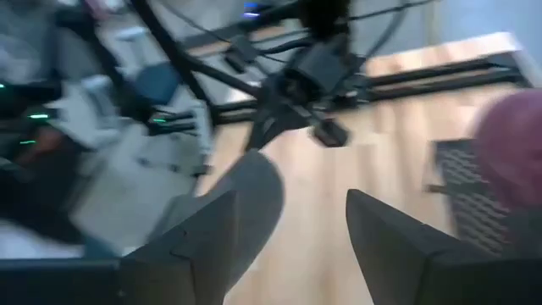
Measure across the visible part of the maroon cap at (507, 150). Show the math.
Real size ≈ 13.2 cm
Edge pixels: (507, 97), (507, 207)
Size in the image = 207 - 97 = 110 px
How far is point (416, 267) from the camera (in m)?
0.065
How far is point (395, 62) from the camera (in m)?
0.730
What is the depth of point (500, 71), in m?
0.584
